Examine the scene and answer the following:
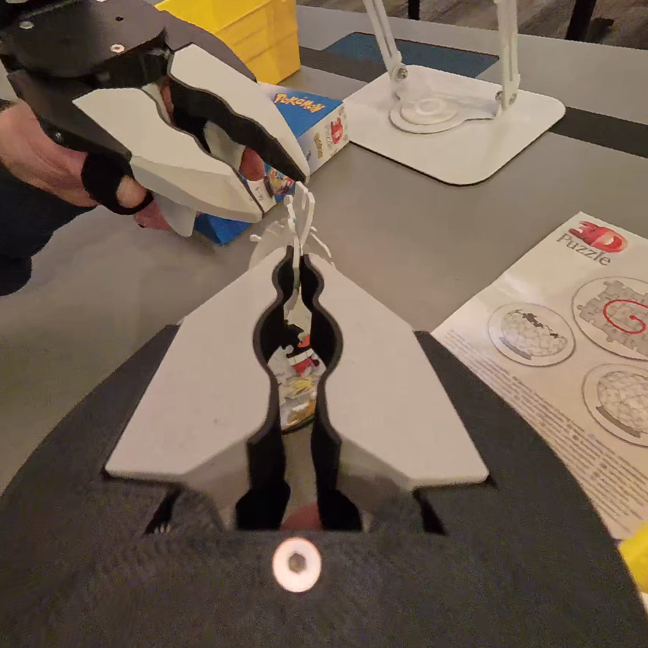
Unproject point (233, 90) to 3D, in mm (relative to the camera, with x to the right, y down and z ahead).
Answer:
(-43, -110, 174)

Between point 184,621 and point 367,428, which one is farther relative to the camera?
point 367,428

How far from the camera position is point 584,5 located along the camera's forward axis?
1.549 meters

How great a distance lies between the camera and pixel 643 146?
359 mm

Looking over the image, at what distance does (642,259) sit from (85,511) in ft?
1.177

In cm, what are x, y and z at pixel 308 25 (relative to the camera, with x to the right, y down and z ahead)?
(-2.9, -52.9, 65.9)

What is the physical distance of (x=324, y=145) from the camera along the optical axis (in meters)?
0.407

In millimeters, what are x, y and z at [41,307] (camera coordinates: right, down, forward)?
(-276, -17, 366)

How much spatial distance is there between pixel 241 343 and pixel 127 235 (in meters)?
0.385

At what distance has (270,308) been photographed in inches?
3.97

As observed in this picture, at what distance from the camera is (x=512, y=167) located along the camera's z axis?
0.371 meters

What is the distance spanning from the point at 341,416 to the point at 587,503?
40 mm

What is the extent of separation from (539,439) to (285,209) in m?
0.349

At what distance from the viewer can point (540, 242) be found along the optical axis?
317 millimetres

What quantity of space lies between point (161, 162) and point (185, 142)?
14 millimetres

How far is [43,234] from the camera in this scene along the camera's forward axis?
266 millimetres

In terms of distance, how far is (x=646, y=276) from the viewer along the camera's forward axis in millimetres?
288

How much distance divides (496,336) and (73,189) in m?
0.291

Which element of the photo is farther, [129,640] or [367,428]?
[367,428]

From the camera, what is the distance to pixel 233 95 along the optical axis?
0.173 meters
